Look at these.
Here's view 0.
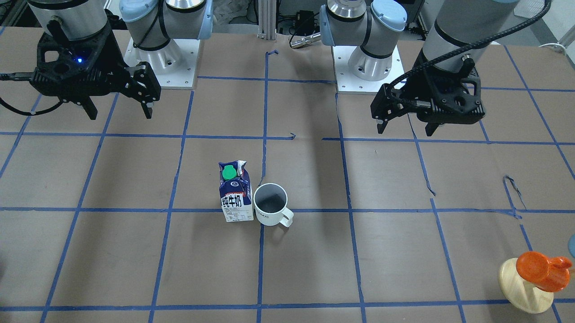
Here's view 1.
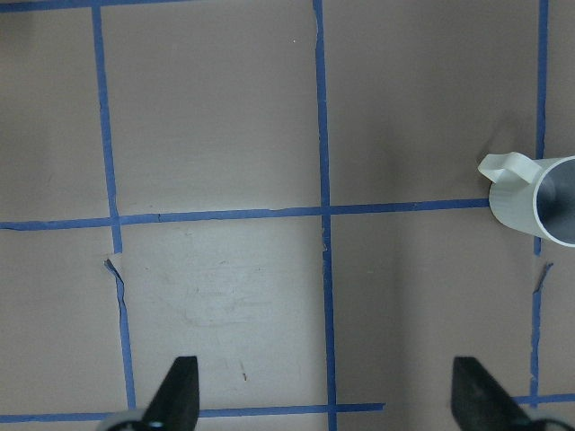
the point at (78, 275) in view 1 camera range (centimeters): 48.3
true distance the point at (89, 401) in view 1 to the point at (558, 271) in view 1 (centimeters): 57.3
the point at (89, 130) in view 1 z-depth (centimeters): 46.4
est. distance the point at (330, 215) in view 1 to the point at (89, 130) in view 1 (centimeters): 28.6
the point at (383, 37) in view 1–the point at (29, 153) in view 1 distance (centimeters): 41.4
